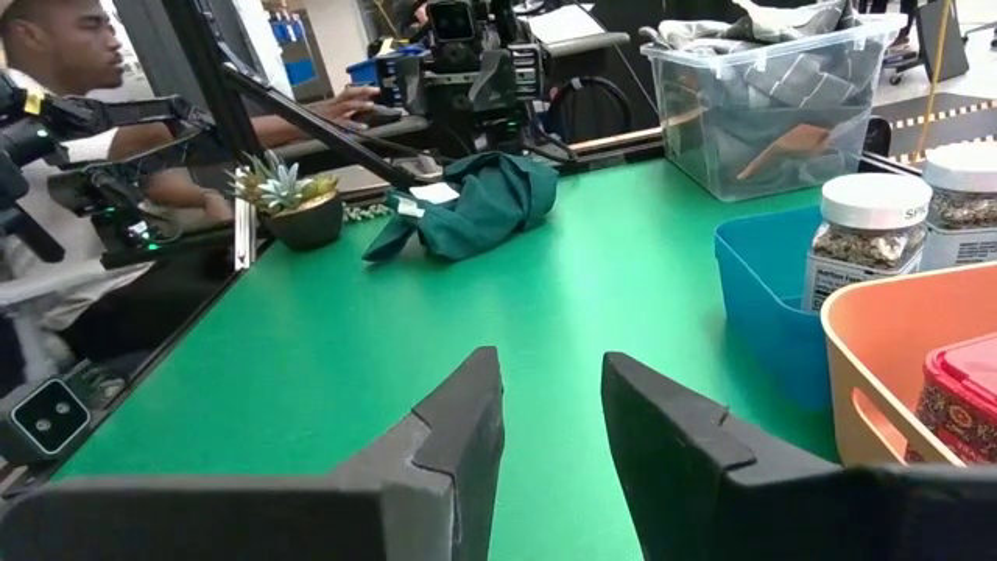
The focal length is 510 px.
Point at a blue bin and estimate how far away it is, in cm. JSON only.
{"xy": [764, 242], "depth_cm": 35.0}
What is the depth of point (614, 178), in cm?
68.6
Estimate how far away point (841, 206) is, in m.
0.246
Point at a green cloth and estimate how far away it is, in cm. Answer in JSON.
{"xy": [503, 184], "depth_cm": 57.6}
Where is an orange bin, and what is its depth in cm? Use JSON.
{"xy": [891, 318], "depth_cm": 23.4}
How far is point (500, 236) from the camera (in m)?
0.554
